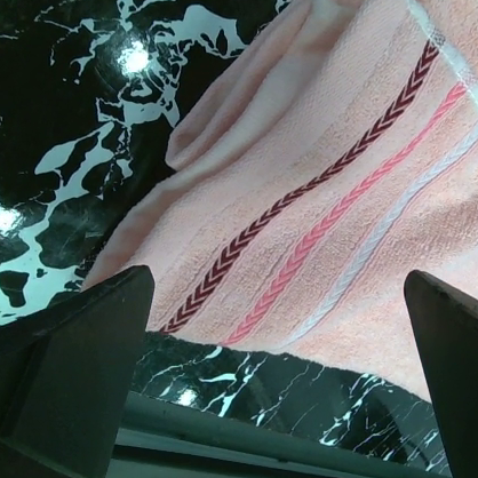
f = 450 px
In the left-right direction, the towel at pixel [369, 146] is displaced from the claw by 3 cm right.
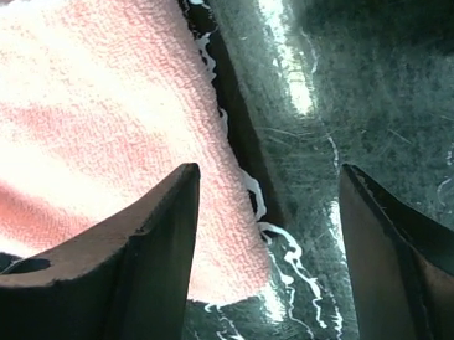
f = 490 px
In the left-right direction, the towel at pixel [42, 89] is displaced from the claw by 10 cm left.
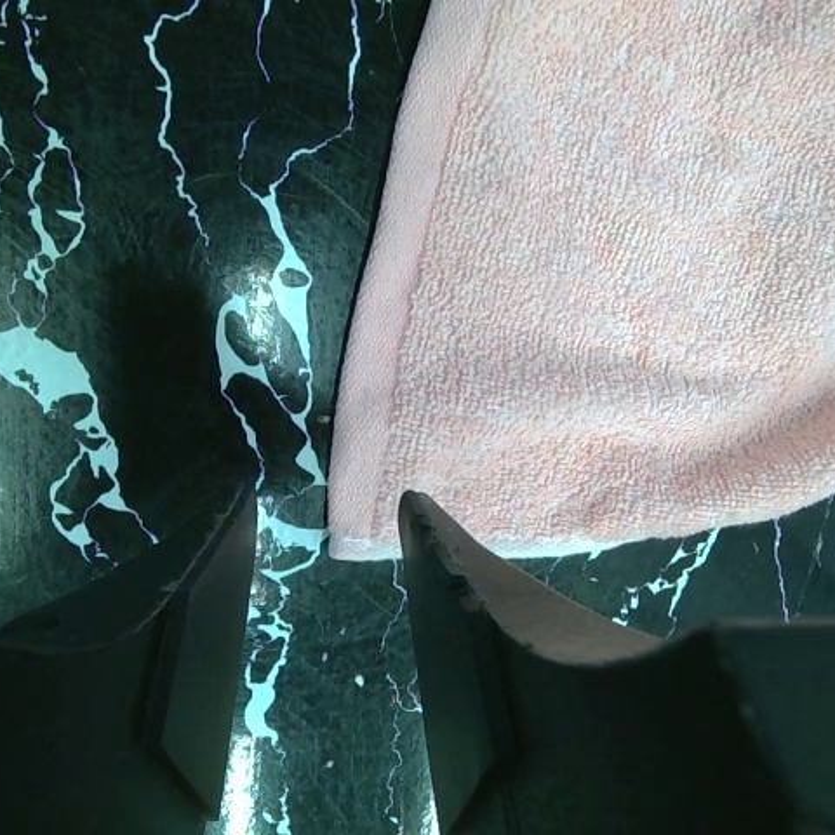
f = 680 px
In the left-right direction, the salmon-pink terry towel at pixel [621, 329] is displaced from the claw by 9 cm right.
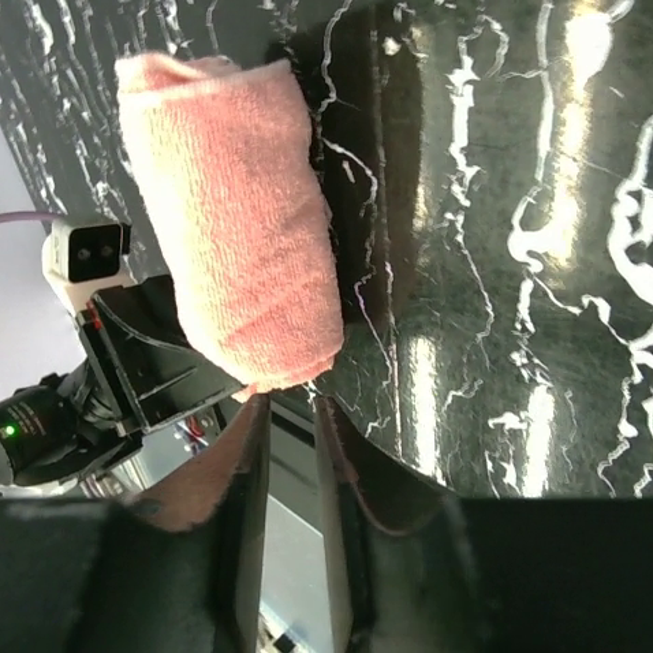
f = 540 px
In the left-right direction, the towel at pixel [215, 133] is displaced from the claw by 3 cm left.
